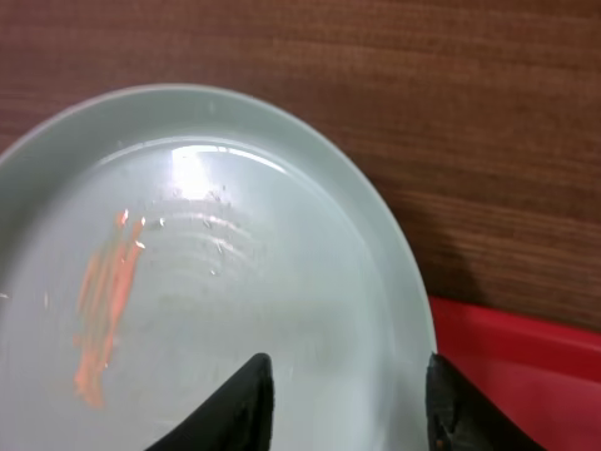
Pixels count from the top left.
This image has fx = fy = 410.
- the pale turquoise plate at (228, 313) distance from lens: 5.9 inches
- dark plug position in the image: not in frame
